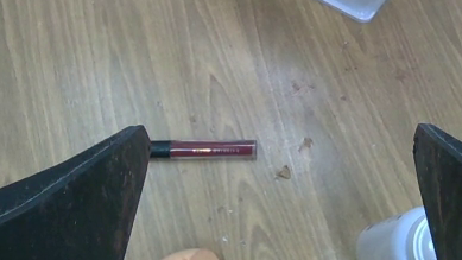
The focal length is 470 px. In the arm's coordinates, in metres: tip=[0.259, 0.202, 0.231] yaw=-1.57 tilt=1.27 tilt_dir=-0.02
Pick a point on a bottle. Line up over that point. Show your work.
Bottle: at (396, 249)
Going straight down, the gripper lands at: (274, 212)
Offset right in the image: about 0.059 m
Offset up in the image: about -0.031 m
Image right, in the arm's axes = (cos(yaw), sin(yaw)) = (cos(-1.57), sin(-1.57)) = (0.001, -1.000)
Image up, in the arm's axes = (-sin(yaw), cos(yaw)) = (1.000, 0.001)
Move = offset right * image right + offset up * image up = 0.059 * (0.001, -1.000) + (-0.031) * (1.000, 0.001) = (-0.031, -0.059) m
New position = tip + move = (0.259, 0.202) + (-0.031, -0.059) = (0.228, 0.143) m
Distance to move = sqrt((-0.031)^2 + (-0.059)^2) = 0.067 m
Lined up already (within 0.02 m)? 0.067 >= 0.02, so no
